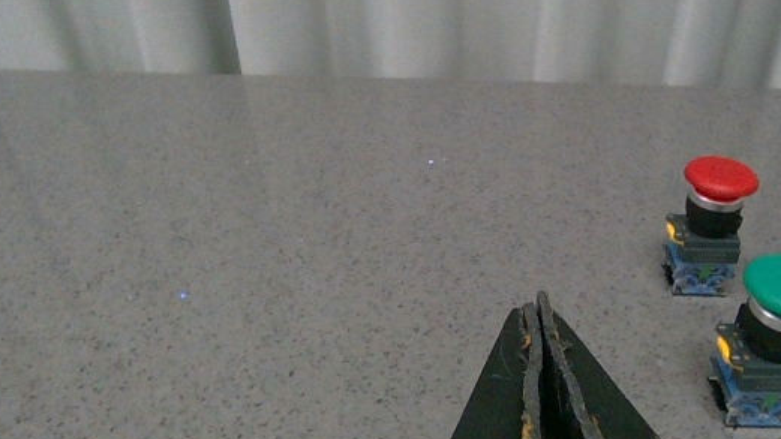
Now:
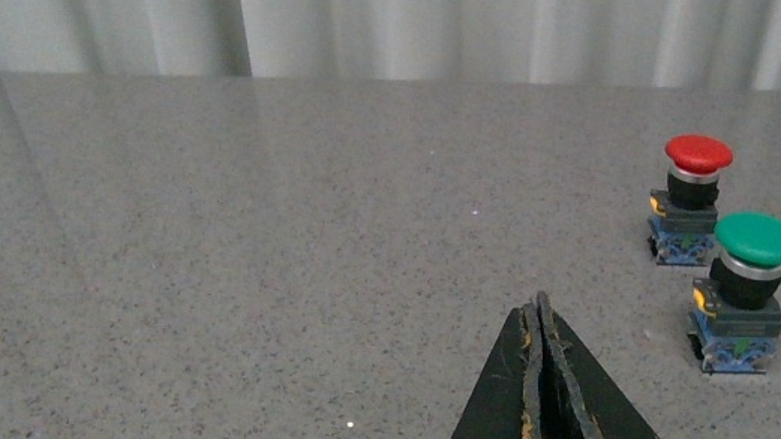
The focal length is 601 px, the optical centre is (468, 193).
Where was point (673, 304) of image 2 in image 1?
[692, 343]
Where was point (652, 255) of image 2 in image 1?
[668, 284]
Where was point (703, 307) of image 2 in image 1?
[729, 359]
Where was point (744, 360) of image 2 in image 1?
[772, 414]
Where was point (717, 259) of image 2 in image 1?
[744, 306]
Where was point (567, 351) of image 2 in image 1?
on the gripper
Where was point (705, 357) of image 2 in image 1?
[729, 410]
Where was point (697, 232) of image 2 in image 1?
[718, 262]
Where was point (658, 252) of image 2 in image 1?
[675, 281]
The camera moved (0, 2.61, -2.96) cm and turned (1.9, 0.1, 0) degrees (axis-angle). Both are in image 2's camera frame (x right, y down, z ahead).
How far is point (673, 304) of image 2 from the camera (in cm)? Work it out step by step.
Match in image 1: (692, 343)
Lens distortion: small
With the camera's turn undone = (692, 343) rotated by (-1.9, -0.1, 0) degrees = (693, 364)
Shift in y = 364 - 304 = 60 px
Pixels from centre = 364 - 193 = 171 px
Depth = (focal length * move down - pixels from centre * move ahead) / shift = (601 * 2.61 - 171 * (-2.96)) / 60 = (1568.61 - (-506.16)) / 60 = 2074.77 / 60 = 34.6 cm
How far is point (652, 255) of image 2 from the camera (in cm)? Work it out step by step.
Match in image 1: (668, 284)
Lens distortion: small
With the camera's turn undone = (668, 284) rotated by (-1.9, -0.1, 0) degrees = (668, 304)
Shift in y = 304 - 255 = 49 px
Pixels from centre = 304 - 193 = 111 px
Depth = (focal length * move down - pixels from centre * move ahead) / shift = (601 * 2.61 - 111 * (-2.96)) / 49 = (1568.61 - (-328.56)) / 49 = 1897.17 / 49 = 38.7 cm
